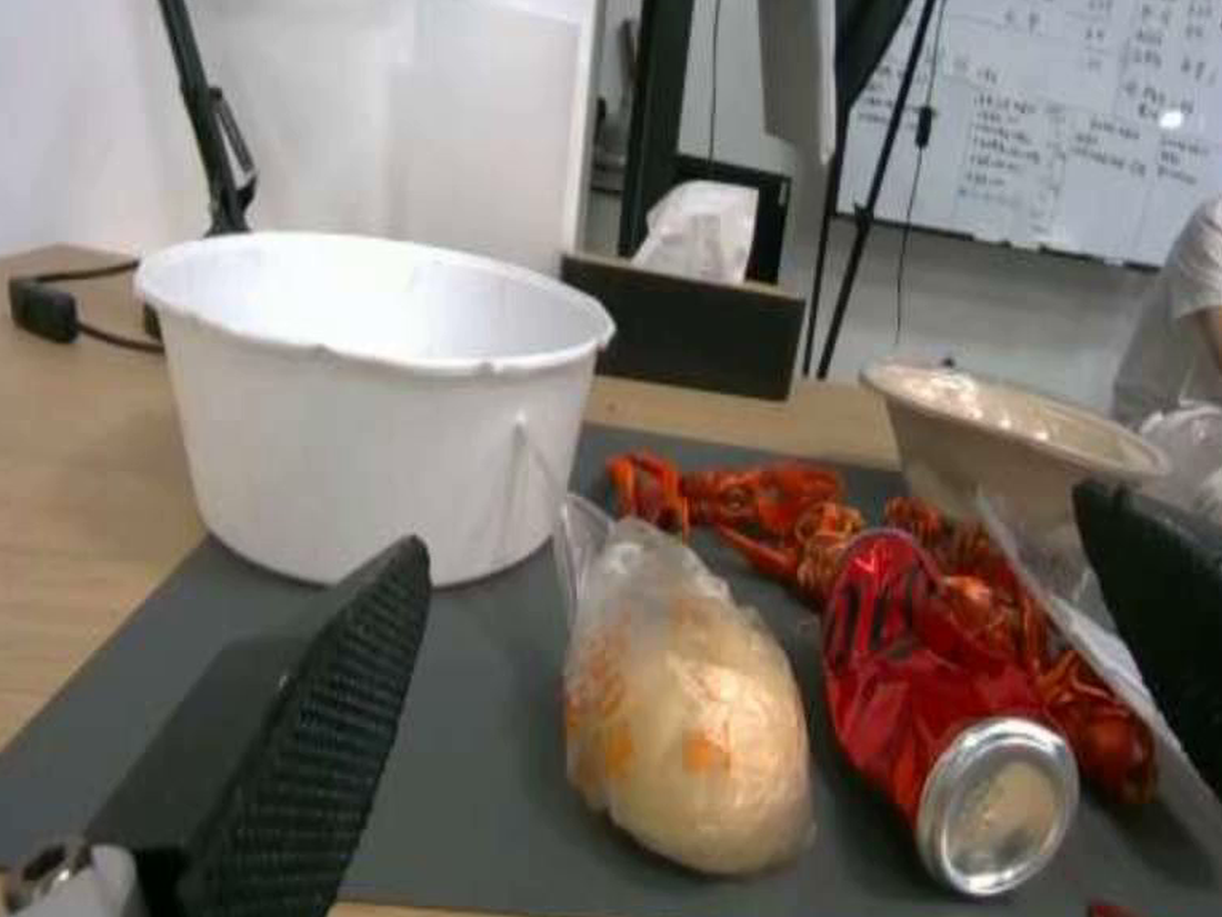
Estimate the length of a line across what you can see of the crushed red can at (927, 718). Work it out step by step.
True span ≈ 6.9 cm
Edges: (856, 767), (1012, 661)
Span in the image = √((1012 - 856)² + (767 - 661)²) = 189 px
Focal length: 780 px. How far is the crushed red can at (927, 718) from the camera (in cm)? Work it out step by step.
Depth = focal length · true span / span in the image = 780 · 6.9 / 189 = 28.5 cm
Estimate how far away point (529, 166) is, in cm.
71.7
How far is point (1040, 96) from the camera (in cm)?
230.4
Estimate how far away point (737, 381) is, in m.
0.73
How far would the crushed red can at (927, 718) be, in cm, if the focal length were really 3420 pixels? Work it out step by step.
Depth = focal length · true span / span in the image = 3420 · 6.9 / 189 = 124.9 cm
